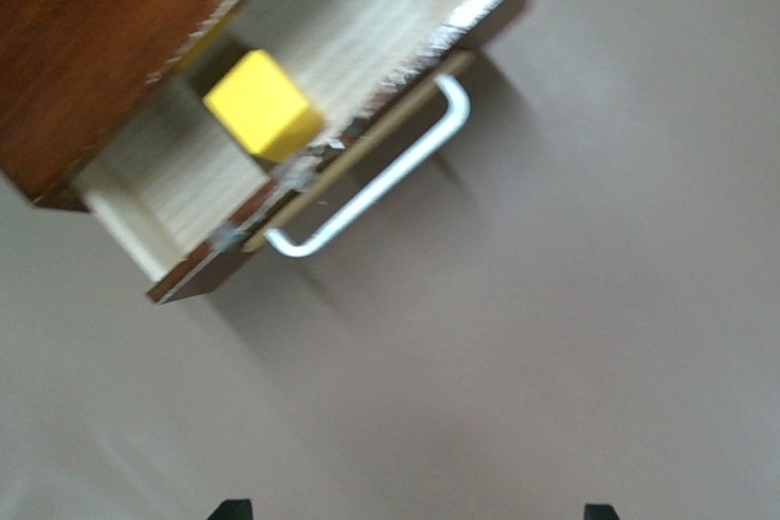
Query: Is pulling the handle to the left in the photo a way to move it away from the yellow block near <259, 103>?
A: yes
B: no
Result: B
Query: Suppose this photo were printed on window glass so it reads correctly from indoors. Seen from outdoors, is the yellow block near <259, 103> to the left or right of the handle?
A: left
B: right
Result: B
